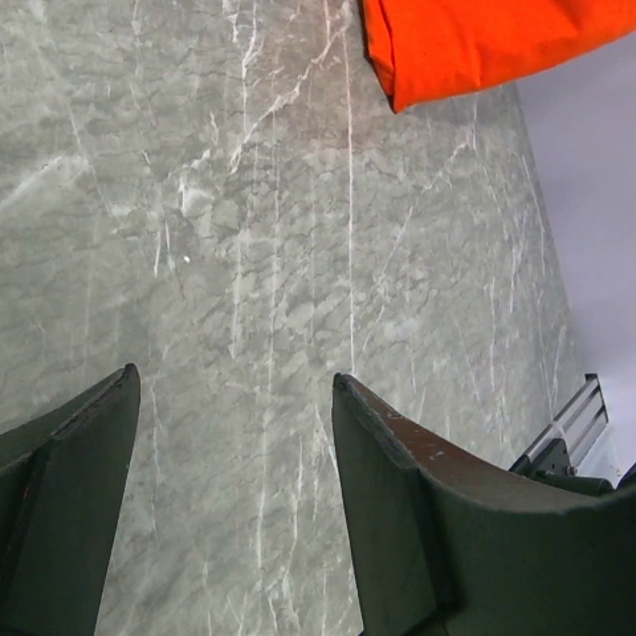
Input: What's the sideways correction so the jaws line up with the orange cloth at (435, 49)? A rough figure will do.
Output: 150 mm to the right.
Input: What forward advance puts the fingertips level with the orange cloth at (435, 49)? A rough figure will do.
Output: 366 mm.
